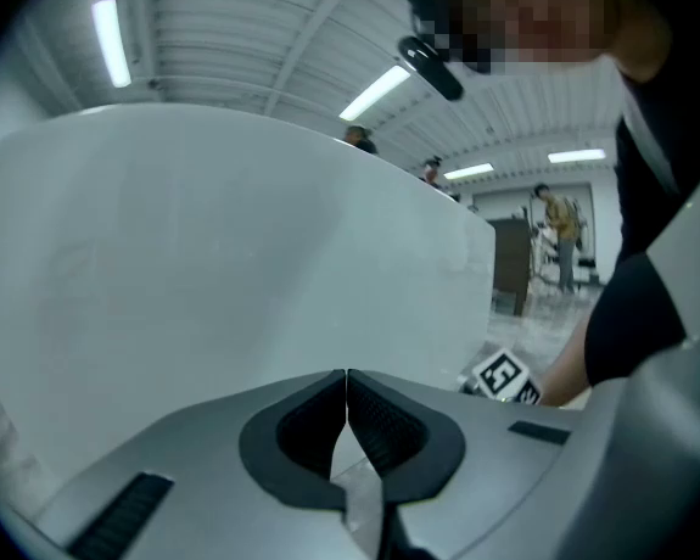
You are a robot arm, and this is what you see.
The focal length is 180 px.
Input: From this vantage point, how far off is the bathtub wall at (195, 245) in cm? No need to be exact. Return JSON.
Output: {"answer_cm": 14}
Input: What depth would a depth sensor at the camera report for the point at (319, 128) in cm? No need to be exact. Return JSON.
Output: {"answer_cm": 287}
Input: Please report the distance between the lens and the point at (251, 161). Give it in cm. No need to be exact. Return JSON.
Output: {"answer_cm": 16}
Input: Find the distance between the bathtub wall at (195, 245) and the point at (457, 386). Give it in cm. No need to be exact. Return JSON.
Output: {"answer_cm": 83}
Input: Are the camera and the point at (376, 279) more than 10 centimeters apart? Return JSON.
Output: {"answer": true}
Input: Along the camera's optical axis, how much farther is the point at (457, 386) than the point at (202, 270) in cm? No need to be exact. Return JSON.
Output: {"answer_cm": 44}
